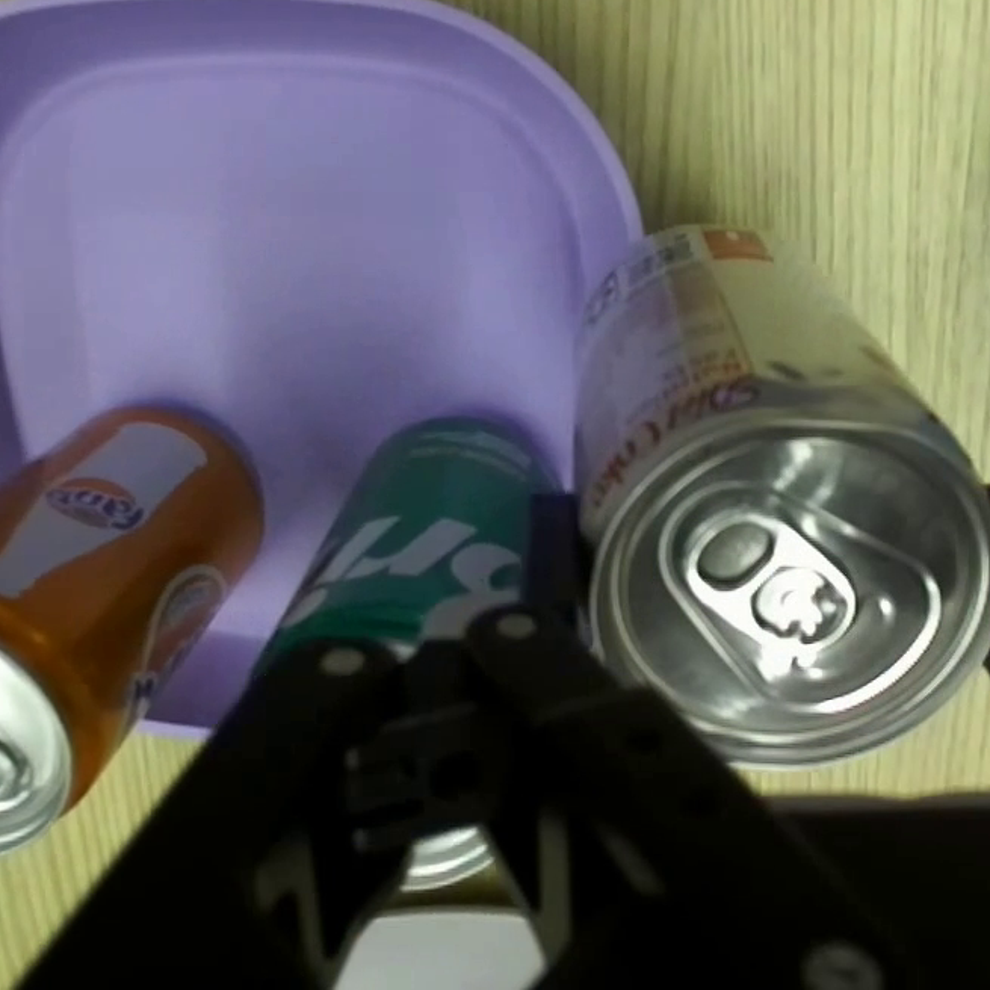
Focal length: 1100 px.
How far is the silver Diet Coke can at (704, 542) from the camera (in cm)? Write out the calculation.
Real size ≈ 5.4 cm
Edges: (596, 630), (905, 381)
Apparent size = √((905 − 596)² + (630 − 381)²) = 397 px
Depth = focal length × real size / apparent size = 1100 × 5.4 / 397 = 15.0 cm
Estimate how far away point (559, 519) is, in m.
0.161
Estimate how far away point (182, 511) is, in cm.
25.2
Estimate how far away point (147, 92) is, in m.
0.262
